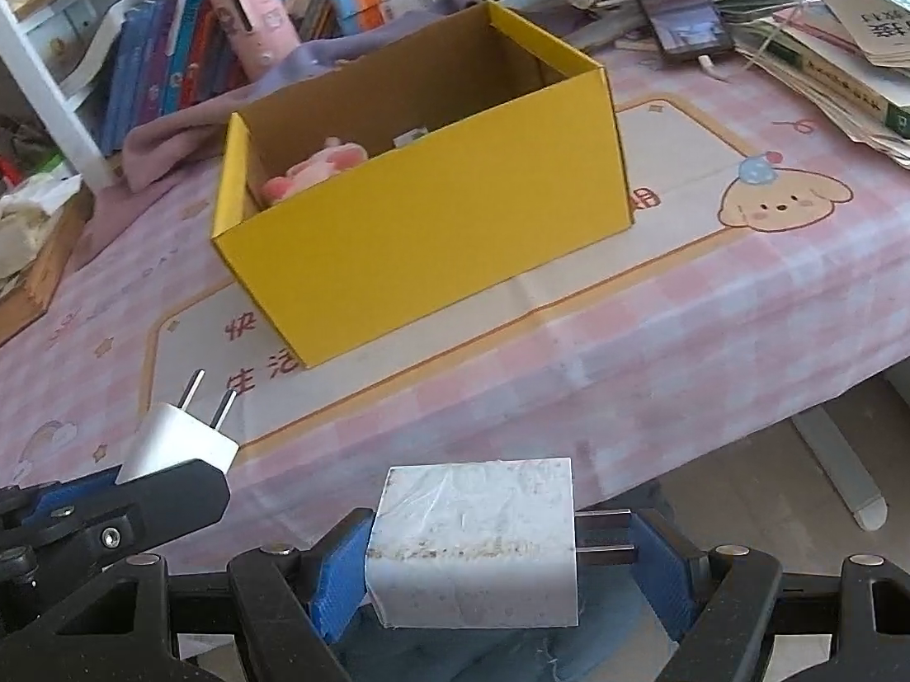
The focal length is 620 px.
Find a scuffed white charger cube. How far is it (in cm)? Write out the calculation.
Position in the image: (469, 542)
Edges: (367, 550), (574, 541)
Size in pixels = √((574 − 367)² + (550 − 541)²) = 207 px
Actual size ≈ 4.2 cm
Distance = focal length × actual size / size in pixels = 620 × 4.2 / 207 = 12.6 cm
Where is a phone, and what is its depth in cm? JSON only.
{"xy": [689, 29], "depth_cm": 51.6}
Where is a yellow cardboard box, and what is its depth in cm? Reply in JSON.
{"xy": [515, 177], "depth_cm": 34.3}
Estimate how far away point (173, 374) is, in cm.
43.7
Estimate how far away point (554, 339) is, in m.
0.355
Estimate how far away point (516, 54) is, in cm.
44.2
